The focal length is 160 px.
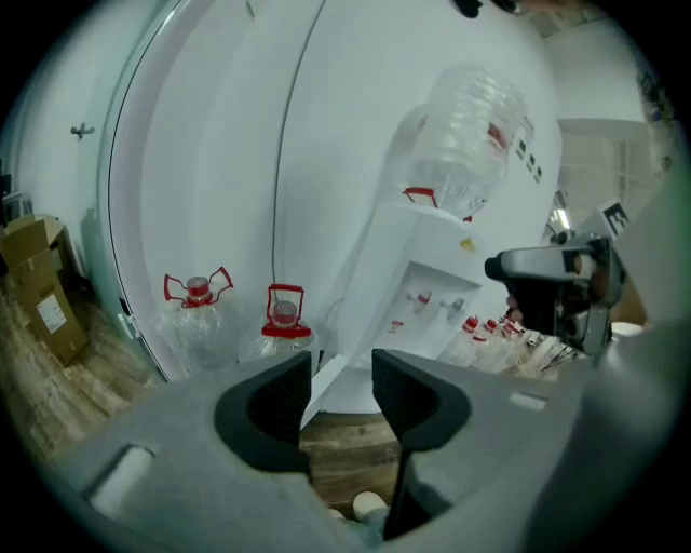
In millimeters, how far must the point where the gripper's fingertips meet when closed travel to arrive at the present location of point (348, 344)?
400

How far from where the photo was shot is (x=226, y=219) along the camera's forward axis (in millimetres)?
444

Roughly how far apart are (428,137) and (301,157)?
1.138 feet

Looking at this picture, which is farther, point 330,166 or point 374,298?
point 330,166

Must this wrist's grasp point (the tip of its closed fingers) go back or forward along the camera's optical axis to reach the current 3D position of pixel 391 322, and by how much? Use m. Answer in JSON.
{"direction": "forward", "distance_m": 0.304}

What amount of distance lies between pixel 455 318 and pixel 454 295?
77 mm

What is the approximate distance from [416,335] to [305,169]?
0.595m

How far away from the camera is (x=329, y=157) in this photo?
0.427 m

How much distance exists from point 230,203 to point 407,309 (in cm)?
60.9

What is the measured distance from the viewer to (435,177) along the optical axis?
324 mm

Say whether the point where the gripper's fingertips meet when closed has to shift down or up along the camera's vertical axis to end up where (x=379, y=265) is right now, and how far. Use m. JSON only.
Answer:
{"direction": "up", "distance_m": 0.073}

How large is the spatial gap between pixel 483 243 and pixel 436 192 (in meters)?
0.161

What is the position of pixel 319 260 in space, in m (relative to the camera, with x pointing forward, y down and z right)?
(0.563, -0.043, -0.095)

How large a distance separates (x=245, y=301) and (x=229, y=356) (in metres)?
0.197

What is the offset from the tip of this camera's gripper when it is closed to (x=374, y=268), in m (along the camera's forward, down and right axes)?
(0.316, -0.066, 0.066)

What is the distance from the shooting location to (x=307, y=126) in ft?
1.231

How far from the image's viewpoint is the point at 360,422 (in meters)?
0.580

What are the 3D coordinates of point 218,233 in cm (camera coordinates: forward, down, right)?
(45.6, -13.2, -42.6)

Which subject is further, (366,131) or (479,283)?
(366,131)

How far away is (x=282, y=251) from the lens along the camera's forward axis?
52.3 cm

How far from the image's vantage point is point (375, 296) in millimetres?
378

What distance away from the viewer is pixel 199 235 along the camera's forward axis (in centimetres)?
44.2

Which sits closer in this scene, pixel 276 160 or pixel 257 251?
pixel 276 160

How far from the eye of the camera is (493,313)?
3.007 feet

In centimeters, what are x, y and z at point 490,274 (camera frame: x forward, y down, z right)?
(14.8, 0.2, 16.2)
